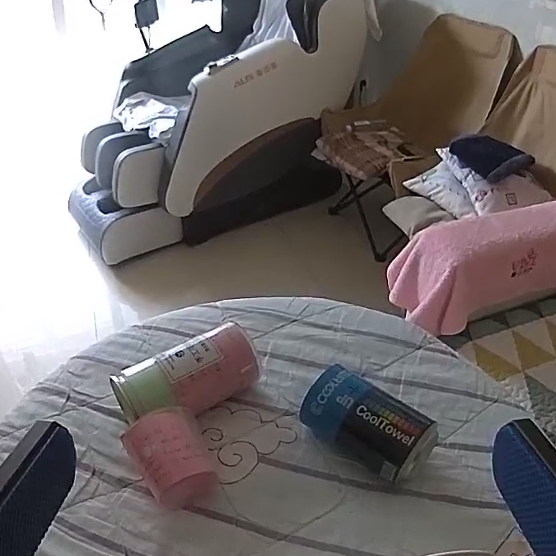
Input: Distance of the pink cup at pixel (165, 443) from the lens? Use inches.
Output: 15.3 in
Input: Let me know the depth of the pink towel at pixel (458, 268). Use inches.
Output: 38.0 in
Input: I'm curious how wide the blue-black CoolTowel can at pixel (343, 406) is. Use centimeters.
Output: 6.2 cm
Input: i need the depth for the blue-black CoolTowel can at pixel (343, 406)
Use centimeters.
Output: 42.0 cm
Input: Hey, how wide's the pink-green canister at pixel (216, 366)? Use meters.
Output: 0.065 m
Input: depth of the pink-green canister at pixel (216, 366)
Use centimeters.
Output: 46.0 cm
